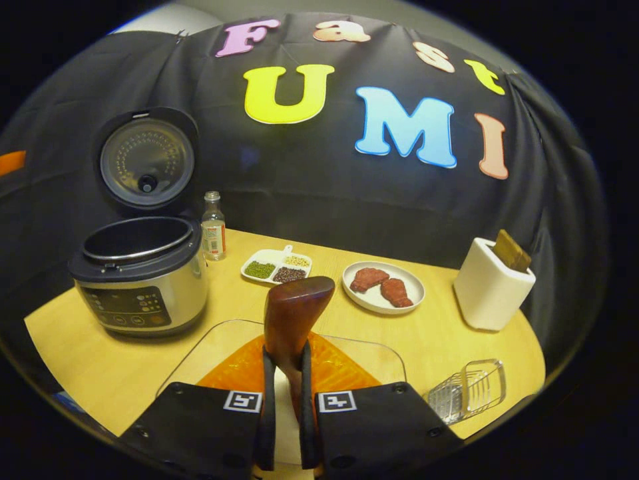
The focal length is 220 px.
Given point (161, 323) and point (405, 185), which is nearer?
point (161, 323)

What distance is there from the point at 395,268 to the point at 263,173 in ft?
1.799

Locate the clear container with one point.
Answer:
(207, 343)

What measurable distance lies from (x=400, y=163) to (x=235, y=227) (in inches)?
26.29

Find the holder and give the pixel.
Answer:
(490, 286)

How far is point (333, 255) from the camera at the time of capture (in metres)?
0.644

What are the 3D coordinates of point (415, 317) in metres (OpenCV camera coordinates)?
(0.206, 0.179, 0.385)

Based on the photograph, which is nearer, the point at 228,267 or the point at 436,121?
the point at 228,267

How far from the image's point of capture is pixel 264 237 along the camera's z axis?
723mm

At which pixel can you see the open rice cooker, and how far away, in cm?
(140, 280), 17.4 cm

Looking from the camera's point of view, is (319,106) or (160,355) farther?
(319,106)

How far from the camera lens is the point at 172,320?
226 millimetres

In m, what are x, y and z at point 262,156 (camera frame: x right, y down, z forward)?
(-0.189, -0.332, 0.670)

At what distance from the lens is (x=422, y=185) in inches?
26.92

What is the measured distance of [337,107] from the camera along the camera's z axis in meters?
0.603

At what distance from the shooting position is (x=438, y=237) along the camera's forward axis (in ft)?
2.448

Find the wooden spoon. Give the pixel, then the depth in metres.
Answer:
(292, 320), 0.087 metres

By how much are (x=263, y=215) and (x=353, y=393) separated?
745 millimetres

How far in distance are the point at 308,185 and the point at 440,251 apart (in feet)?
1.959

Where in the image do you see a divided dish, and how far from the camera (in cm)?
[277,265], 52.8 cm

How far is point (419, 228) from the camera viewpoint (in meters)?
0.741

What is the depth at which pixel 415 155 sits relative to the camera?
0.646m

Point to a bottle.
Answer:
(213, 227)
